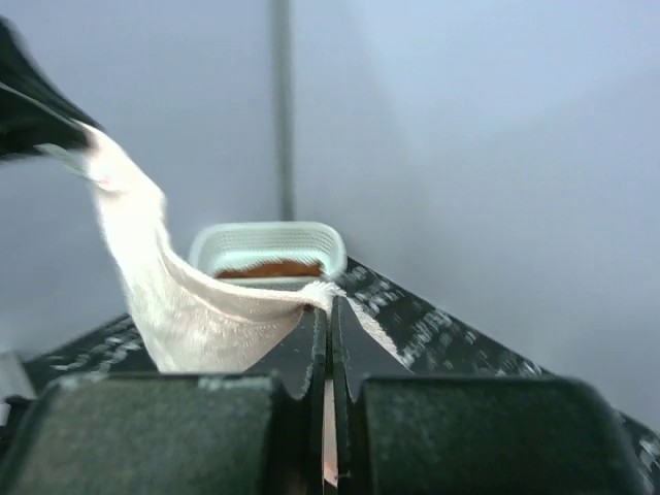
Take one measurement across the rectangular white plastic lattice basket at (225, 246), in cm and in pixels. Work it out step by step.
True span ≈ 37.4 cm
Opposite edges: (189, 256), (345, 256)
Apparent span = 345 − 189 = 156 px
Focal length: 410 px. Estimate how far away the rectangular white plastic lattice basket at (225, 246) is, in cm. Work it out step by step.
Distance = focal length × true span / apparent span = 410 × 37.4 / 156 = 98.3 cm
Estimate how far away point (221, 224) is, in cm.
105.8
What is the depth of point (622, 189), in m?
0.600
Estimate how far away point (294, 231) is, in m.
1.087
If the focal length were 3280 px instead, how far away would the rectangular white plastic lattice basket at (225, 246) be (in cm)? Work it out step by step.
Distance = focal length × true span / apparent span = 3280 × 37.4 / 156 = 786.4 cm
